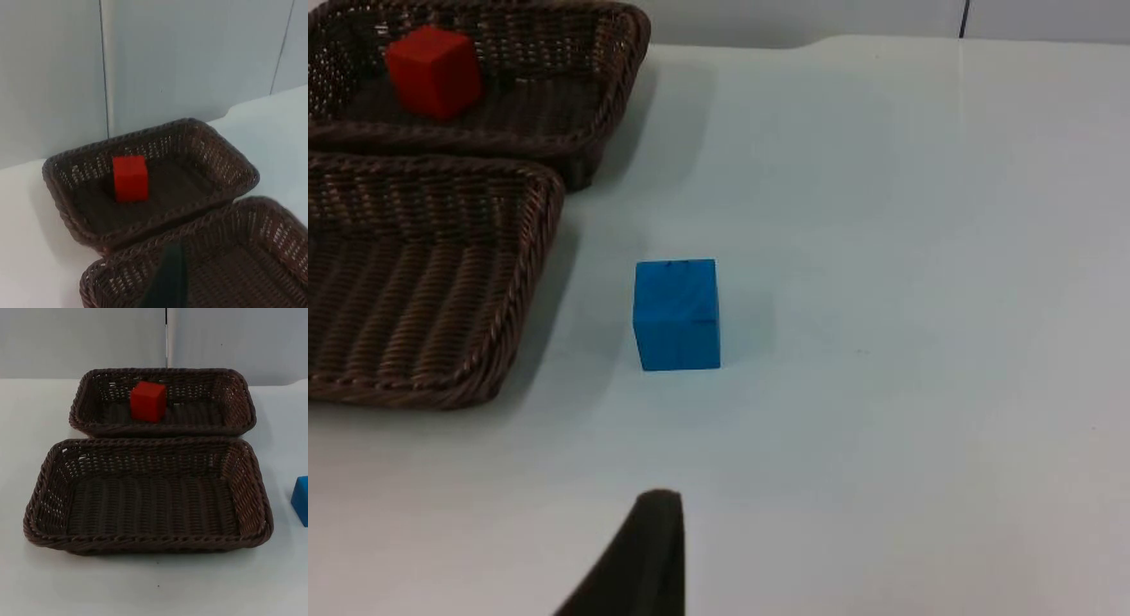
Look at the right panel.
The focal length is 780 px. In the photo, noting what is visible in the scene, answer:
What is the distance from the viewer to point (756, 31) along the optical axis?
73.4 cm

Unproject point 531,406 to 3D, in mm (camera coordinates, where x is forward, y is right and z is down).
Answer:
(474, -113, 46)

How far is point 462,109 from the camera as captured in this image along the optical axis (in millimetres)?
641

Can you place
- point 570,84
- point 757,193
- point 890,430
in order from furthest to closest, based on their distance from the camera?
1. point 570,84
2. point 757,193
3. point 890,430

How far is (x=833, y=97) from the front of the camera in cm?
66.1

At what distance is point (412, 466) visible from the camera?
1.482 ft

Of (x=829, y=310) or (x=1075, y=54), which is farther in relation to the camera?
(x=1075, y=54)

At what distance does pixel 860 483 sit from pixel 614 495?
0.135 m

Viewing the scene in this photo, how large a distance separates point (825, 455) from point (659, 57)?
0.434 m

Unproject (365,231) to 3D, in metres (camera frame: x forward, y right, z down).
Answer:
(0.559, -0.249, -0.070)

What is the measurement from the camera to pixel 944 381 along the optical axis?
18.54 inches

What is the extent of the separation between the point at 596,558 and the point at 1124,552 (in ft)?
0.882

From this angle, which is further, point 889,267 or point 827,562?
point 889,267

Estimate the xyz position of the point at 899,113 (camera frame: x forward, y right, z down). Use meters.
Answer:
(0.642, 0.149, -0.177)

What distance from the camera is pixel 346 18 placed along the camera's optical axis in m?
0.669

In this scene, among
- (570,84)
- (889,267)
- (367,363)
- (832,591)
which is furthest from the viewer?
(570,84)

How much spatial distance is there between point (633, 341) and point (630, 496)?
4.34 inches

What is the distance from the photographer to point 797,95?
66.5 centimetres

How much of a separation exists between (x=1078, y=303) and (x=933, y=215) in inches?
4.55

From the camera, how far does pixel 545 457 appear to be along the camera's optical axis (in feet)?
1.479

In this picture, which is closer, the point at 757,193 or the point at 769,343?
the point at 769,343

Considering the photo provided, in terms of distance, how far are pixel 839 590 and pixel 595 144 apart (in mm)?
332

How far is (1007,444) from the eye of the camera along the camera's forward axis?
17.38 inches
